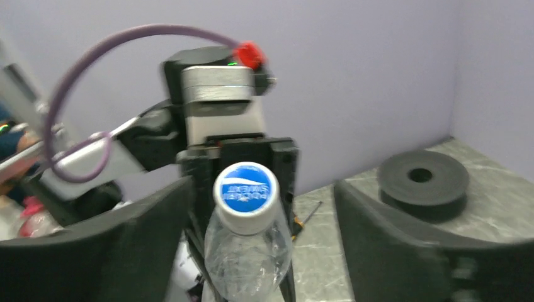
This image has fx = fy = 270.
* **grip width for the cap at column 245, row 187:** 3.1 cm.
* **far object the black round disc at column 423, row 177 vs the cap at column 245, row 187:** The black round disc.
* **camera depth of the bottle at column 247, row 245:** 14.8 cm.
* **the cap at column 245, row 187 ↔ the bottle at column 247, row 245 distance:** 3.7 cm.
